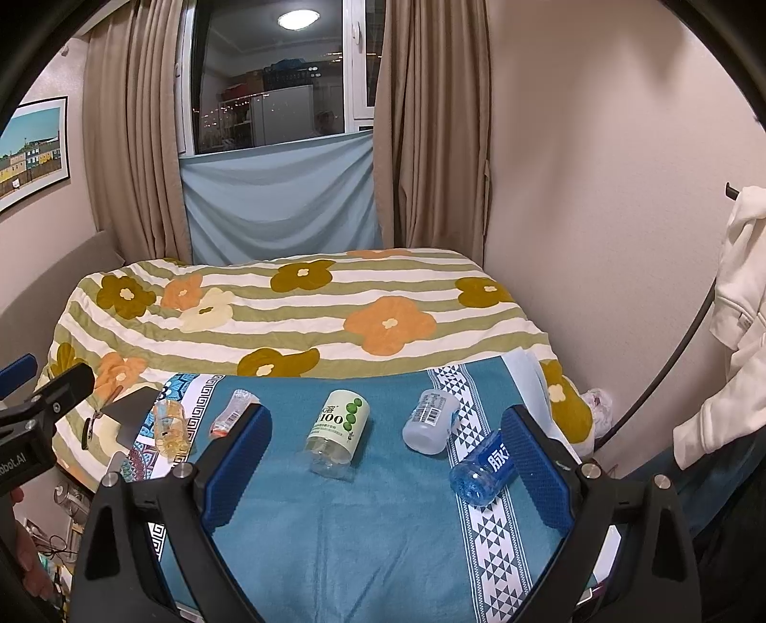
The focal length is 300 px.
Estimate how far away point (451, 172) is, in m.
1.310
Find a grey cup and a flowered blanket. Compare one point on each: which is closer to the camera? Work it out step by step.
Grey cup: at (431, 421), depth ≈ 34.8 cm
Flowered blanket: at (306, 311), depth ≈ 97.3 cm
Depths: 34.8 < 97.3
Answer: grey cup
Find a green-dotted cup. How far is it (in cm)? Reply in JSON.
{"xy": [337, 431], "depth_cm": 34.0}
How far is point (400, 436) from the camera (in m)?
0.396
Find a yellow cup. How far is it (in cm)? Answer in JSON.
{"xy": [169, 426], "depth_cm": 32.6}
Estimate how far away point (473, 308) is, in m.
0.953
